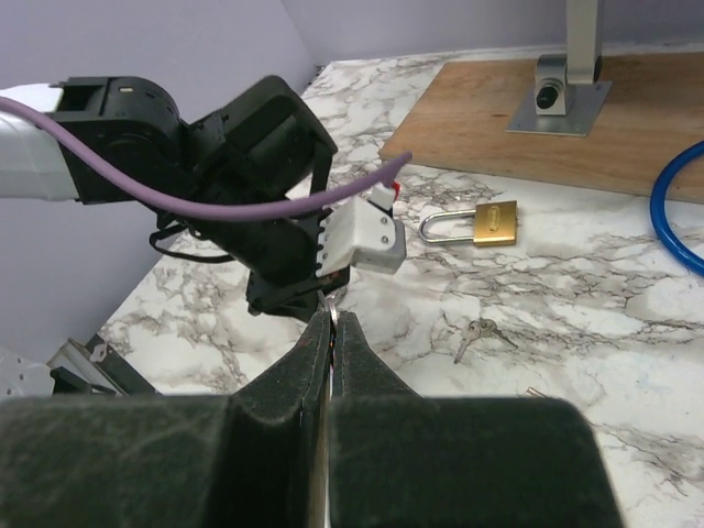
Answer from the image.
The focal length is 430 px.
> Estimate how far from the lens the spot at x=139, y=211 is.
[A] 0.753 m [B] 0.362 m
A
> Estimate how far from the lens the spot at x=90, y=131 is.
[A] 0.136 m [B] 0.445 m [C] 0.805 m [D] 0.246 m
D
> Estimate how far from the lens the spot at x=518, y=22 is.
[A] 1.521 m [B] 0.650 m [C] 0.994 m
B
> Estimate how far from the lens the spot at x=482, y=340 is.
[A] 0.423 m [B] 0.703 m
A
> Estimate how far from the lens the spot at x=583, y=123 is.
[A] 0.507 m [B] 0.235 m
A
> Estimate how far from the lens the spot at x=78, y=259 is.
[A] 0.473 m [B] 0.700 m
B
